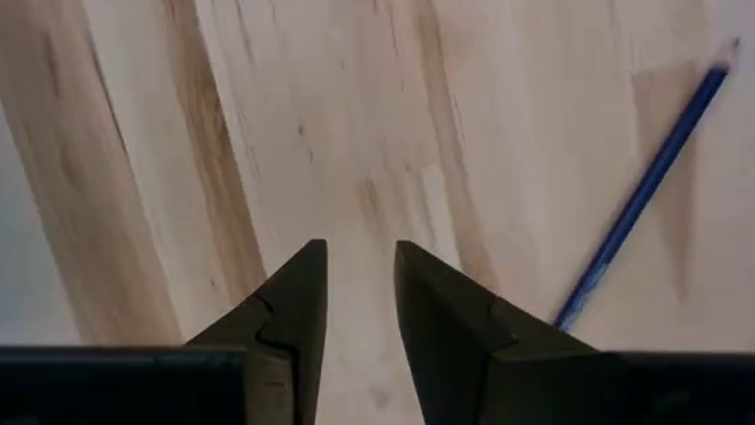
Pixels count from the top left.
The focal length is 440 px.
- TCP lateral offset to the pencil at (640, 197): 5.3 inches right
